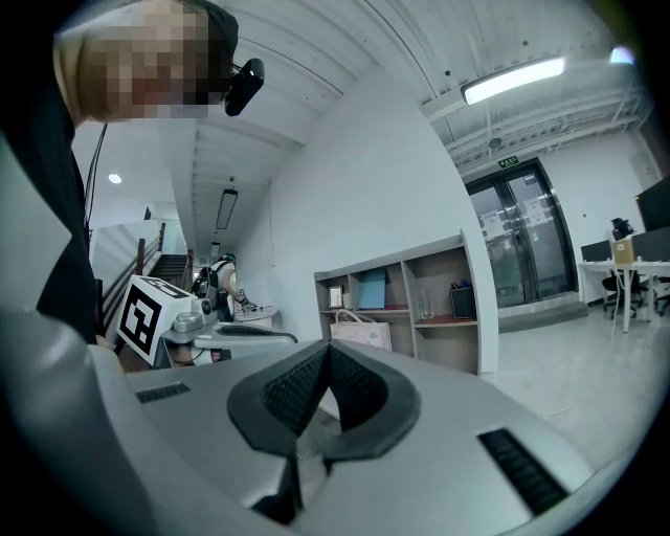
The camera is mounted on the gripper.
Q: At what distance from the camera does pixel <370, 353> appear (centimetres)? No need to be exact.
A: about 9 centimetres
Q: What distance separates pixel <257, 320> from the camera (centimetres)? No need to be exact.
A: about 134 centimetres
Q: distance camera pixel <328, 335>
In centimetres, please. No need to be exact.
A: about 101 centimetres
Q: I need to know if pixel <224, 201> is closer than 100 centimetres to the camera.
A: no
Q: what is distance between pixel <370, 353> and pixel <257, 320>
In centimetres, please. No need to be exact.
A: about 154 centimetres
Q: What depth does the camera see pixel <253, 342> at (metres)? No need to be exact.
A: about 0.14 metres
